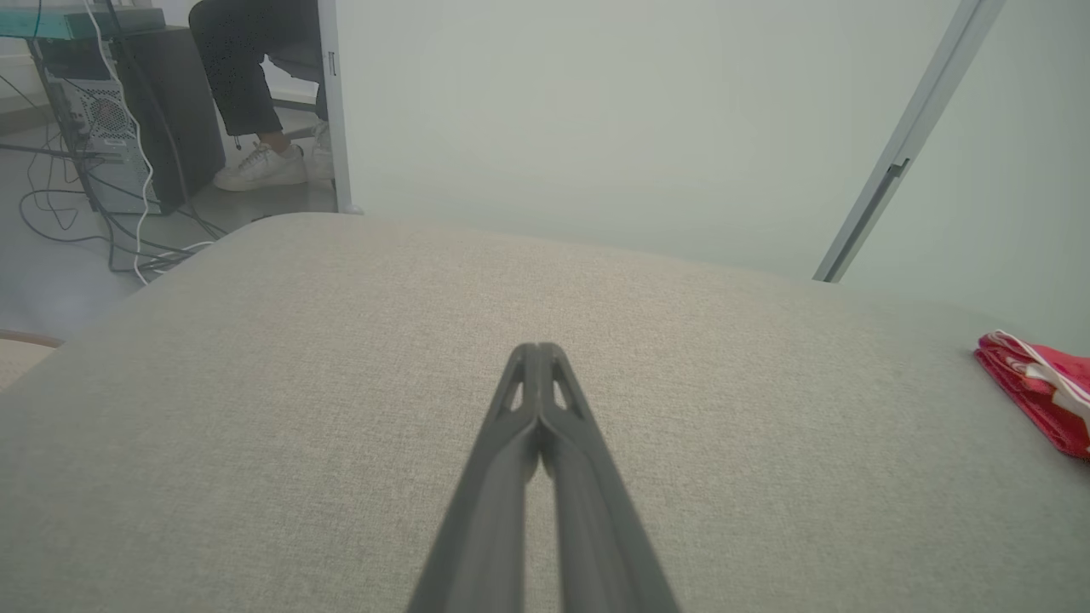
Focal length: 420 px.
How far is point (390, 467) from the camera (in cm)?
22.8
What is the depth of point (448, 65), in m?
0.679
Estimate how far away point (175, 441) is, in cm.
22.3
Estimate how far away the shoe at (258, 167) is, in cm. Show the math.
True span ~ 15.5 cm
Opposite edges: (255, 143), (261, 187)
Span in pixels = sqrt((261 - 255)**2 + (187 - 143)**2) = 44 px
Distance = focal length * true span / span in pixels = 420 * 15.5 / 44 = 148.0 cm
